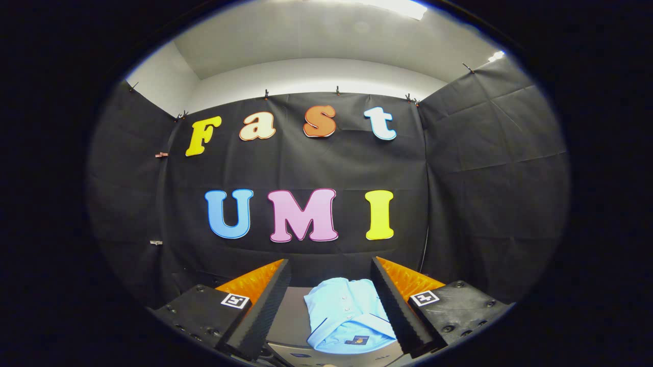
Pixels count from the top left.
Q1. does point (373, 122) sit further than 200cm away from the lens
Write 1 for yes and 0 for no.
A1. 0

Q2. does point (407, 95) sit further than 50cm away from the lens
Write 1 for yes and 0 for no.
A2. 1

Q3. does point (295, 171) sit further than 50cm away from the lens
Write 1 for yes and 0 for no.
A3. 1

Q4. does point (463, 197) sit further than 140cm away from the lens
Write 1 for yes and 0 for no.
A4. 0

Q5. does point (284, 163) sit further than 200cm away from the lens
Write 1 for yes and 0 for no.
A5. 0

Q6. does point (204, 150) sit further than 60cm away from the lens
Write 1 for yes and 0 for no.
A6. 1

